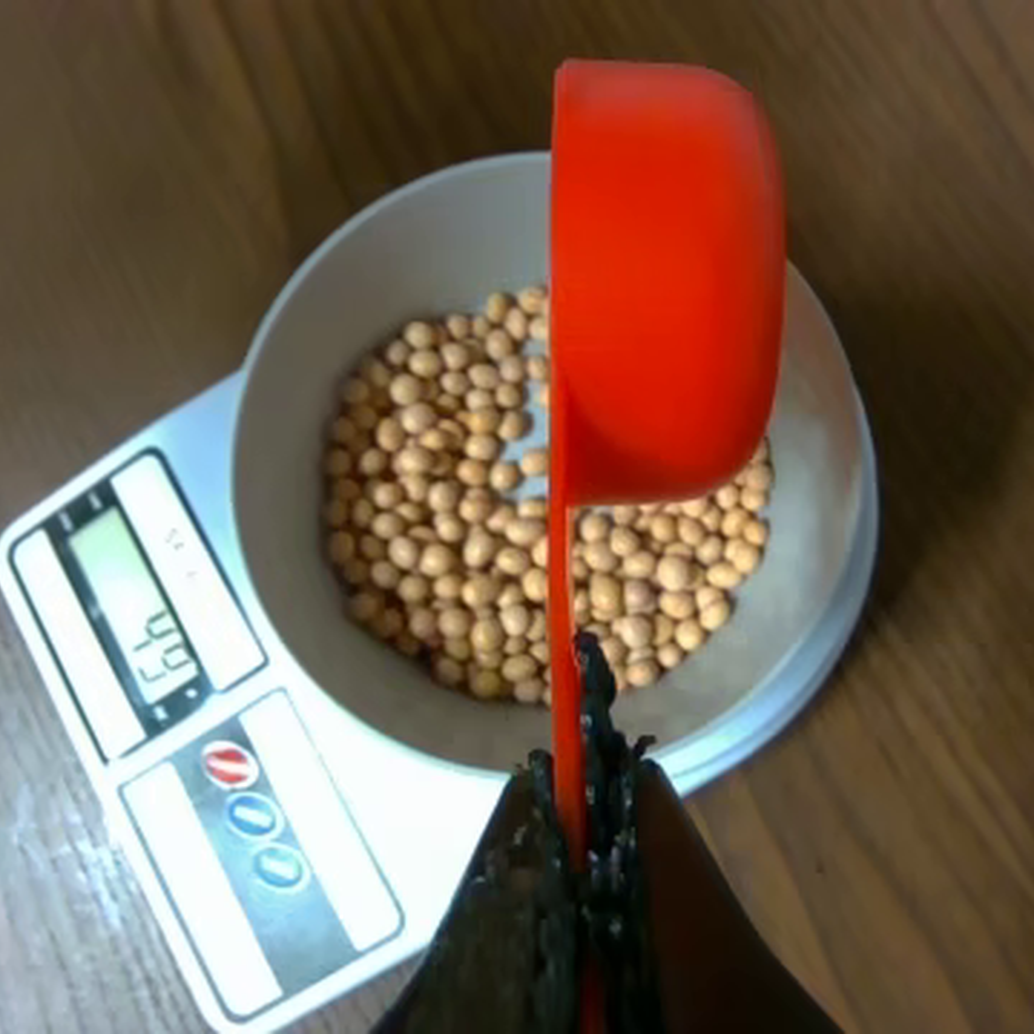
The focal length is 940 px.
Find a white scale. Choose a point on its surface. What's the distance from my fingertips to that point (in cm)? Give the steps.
Where the fingertips would meet: pixel (557, 854), depth ≈ 9.5 cm
White scale: pixel (297, 828), depth ≈ 23.1 cm
Forward = object depth - fingertip depth = 23.1 - 9.5 = 13.6 cm
Right of the fingertips ≈ -6.5 cm
Down from the fingertips ≈ 4.4 cm
Total distance = sqrt(forward^2 + right^2 + down^2) = sqrt(13.6^2 + (-6.5)^2 + 4.4^2) = 15.7 cm
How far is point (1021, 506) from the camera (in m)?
0.244
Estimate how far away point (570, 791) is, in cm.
8.3
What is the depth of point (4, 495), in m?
0.273
